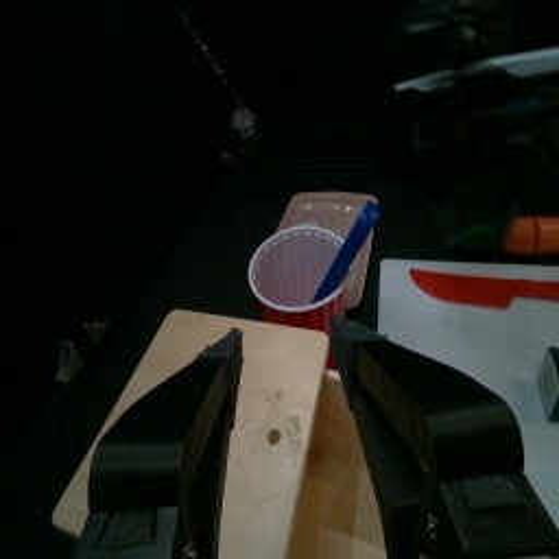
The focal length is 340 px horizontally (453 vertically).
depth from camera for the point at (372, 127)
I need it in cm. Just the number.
67.1
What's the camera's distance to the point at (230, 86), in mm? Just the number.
700
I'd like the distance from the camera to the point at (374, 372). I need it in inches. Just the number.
3.9
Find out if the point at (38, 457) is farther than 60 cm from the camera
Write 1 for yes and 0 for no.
0
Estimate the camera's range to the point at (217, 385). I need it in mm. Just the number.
101
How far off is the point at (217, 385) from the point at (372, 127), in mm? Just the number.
658
